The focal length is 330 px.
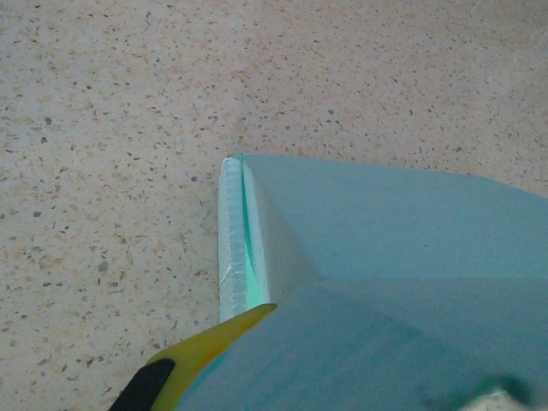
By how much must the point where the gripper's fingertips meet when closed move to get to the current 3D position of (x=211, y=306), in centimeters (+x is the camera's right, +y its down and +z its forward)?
(-3.1, 1.4, 6.4)

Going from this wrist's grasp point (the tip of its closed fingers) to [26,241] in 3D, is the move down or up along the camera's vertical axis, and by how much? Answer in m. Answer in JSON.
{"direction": "up", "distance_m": 0.018}

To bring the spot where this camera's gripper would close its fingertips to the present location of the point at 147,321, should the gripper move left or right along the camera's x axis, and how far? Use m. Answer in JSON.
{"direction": "left", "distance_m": 0.057}

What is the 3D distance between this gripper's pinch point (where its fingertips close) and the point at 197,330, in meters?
0.072

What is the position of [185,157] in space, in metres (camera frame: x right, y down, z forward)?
(-0.049, -0.027, 0.186)

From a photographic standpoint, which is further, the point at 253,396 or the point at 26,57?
the point at 26,57

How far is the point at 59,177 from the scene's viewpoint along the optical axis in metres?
0.161

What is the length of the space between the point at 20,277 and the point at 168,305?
62 millimetres

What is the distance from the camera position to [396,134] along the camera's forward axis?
0.800 feet

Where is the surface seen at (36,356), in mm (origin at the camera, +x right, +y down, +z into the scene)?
(-94, 60, 130)

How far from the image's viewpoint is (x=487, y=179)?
0.237 metres

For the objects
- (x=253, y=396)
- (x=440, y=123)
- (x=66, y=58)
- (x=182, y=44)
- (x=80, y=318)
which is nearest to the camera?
(x=253, y=396)

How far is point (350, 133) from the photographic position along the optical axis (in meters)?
0.230

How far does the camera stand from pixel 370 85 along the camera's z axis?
0.847 ft

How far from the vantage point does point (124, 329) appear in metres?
0.143

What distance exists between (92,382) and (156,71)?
16.9cm

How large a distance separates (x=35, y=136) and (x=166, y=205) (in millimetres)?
74

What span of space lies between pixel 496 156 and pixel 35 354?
0.323 m

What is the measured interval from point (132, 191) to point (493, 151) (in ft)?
0.896

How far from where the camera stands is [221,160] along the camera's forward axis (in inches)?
7.54

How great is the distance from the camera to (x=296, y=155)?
20.8cm

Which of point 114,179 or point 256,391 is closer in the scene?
point 256,391

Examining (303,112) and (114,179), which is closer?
(114,179)

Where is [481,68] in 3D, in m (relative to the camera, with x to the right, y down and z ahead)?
(0.201, -0.132, 0.319)

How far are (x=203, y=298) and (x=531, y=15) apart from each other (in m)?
0.503

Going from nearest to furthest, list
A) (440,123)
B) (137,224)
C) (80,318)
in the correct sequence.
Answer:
(80,318) → (137,224) → (440,123)

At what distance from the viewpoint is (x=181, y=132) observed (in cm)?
19.1
